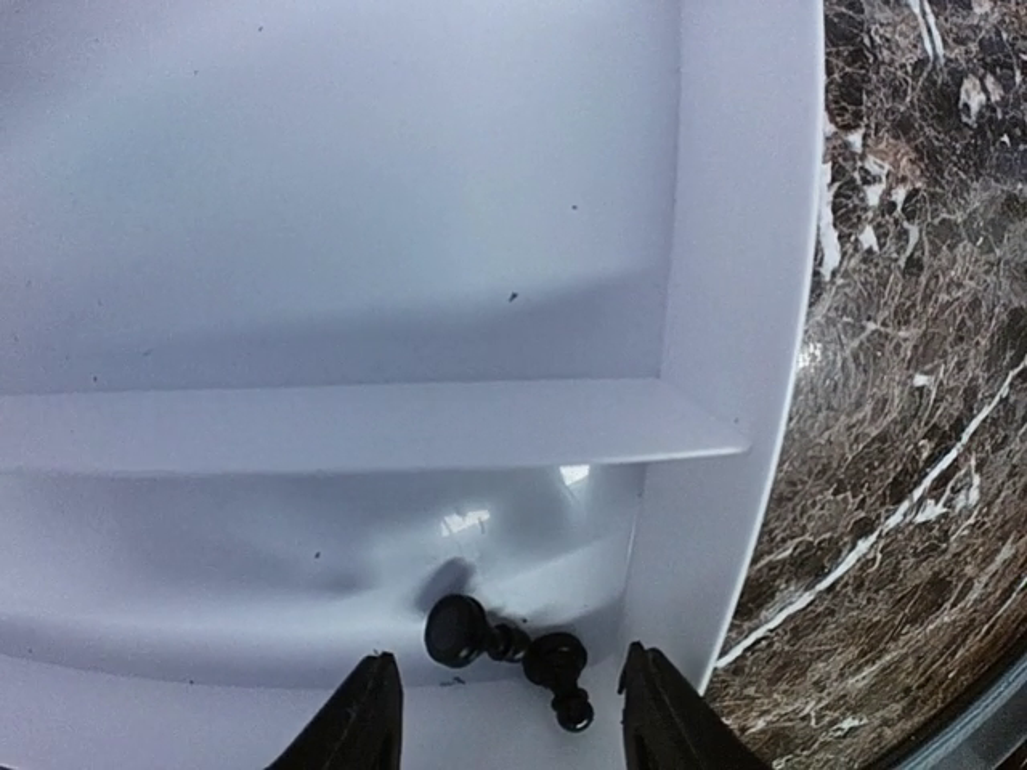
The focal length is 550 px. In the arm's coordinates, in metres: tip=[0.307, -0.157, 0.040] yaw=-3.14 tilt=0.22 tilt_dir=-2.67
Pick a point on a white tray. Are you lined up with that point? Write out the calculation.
White tray: at (405, 300)
Going straight down, the gripper lands at: (496, 621)
Offset right in the image ≈ -0.013 m
Offset up in the image ≈ 0.066 m
Image right, in the arm's axes = (cos(yaw), sin(yaw)) = (cos(-3.14), sin(-3.14)) = (-1.000, -0.002)
Image up, in the arm's axes = (-sin(yaw), cos(yaw)) = (0.002, -1.000)
Move = offset right * image right + offset up * image up = -0.013 * (-1.000, -0.002) + 0.066 * (0.002, -1.000) = (0.013, -0.066) m
Goal = tip + move = (0.307, -0.157) + (0.013, -0.066) = (0.320, -0.223) m
Distance to move = sqrt(0.013^2 + (-0.066)^2) = 0.067 m
Lined up (within 0.02 m)? 0.067 >= 0.02, so no
